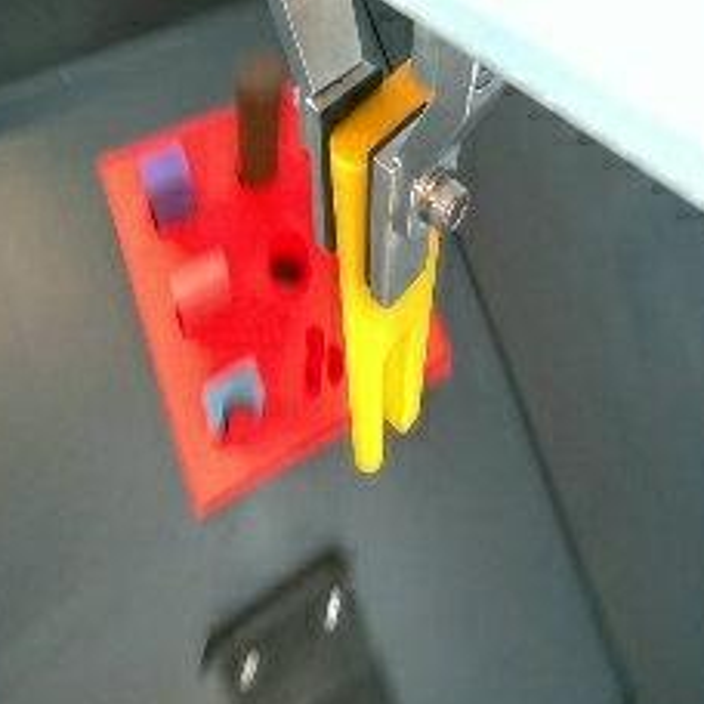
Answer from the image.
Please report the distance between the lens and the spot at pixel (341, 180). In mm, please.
Around 130 mm.
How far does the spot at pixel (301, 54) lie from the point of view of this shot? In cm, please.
I'd estimate 12.5 cm.
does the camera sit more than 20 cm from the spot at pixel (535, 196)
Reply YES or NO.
YES
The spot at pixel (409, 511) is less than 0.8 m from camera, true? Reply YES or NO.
YES
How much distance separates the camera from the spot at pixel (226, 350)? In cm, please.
38.4 cm or so.
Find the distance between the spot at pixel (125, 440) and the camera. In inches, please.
Maybe 15.9 in.
